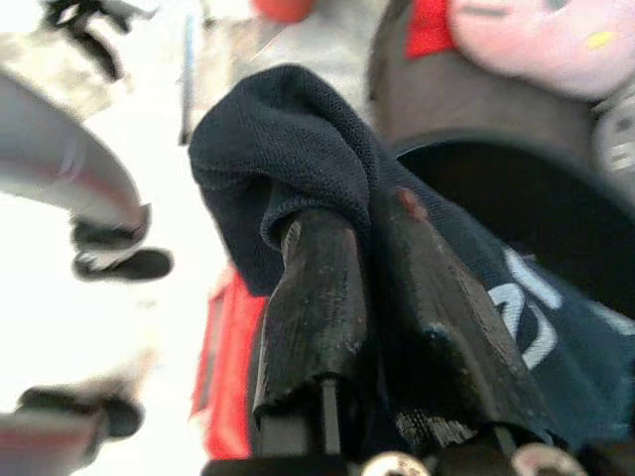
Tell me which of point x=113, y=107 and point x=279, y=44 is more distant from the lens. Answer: Point x=279, y=44.
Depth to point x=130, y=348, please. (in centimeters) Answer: 75.7 cm.
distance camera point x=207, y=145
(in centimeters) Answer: 9.7 cm.
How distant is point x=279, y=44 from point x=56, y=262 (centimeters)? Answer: 80.9 cm.
